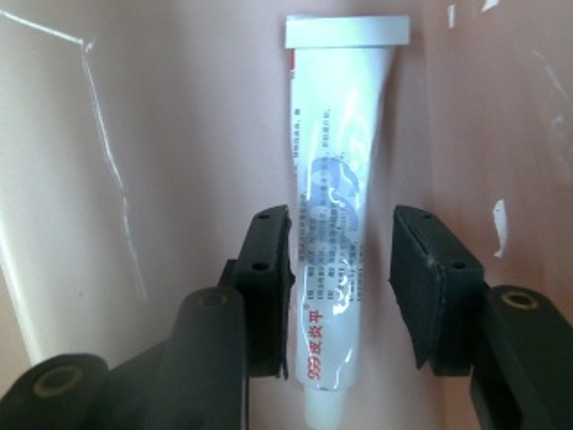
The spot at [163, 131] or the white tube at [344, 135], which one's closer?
The white tube at [344, 135]

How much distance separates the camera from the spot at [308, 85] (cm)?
9.2 cm

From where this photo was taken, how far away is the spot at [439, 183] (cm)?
12.6 cm

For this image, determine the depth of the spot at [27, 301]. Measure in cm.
13.6 cm

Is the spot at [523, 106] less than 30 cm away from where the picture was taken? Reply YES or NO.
YES

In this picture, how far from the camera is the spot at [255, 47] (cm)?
11.9 cm

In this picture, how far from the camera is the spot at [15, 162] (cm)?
12.7 cm

